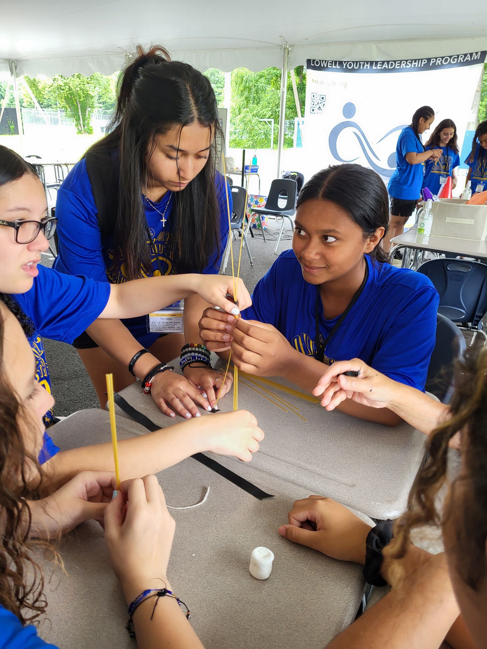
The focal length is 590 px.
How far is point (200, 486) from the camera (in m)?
0.853
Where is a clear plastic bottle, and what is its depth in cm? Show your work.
Location: (425, 219)
Opposite edges: (423, 235), (429, 198)
Span in pixels = √((429 - 423)² + (235 - 198)²) = 37 px
True span ≈ 16.8 cm
Depth = focal length · true span / span in pixels = 590 · 16.8 / 37 = 267.9 cm
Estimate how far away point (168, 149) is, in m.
1.164
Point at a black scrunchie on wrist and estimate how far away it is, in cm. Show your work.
Location: (376, 552)
Opposite edges: (371, 584), (382, 520)
Span in pixels = √((382 - 371)² + (584 - 520)²) = 65 px
True span ≈ 7.7 cm
Depth = focal length · true span / span in pixels = 590 · 7.7 / 65 = 69.9 cm
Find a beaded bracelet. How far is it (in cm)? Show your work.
Location: (148, 597)
Opposite edges: (128, 615), (176, 595)
Span in pixels = √((176 - 128)² + (615 - 595)²) = 52 px
True span ≈ 5.5 cm
Depth = focal length · true span / span in pixels = 590 · 5.5 / 52 = 62.4 cm
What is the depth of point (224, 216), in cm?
143.6
